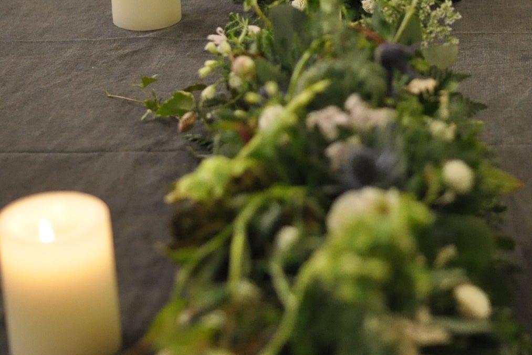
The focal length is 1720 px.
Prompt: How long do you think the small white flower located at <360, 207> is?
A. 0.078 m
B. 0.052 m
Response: B.

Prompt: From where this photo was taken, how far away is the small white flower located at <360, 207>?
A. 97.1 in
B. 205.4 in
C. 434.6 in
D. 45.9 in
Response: D.

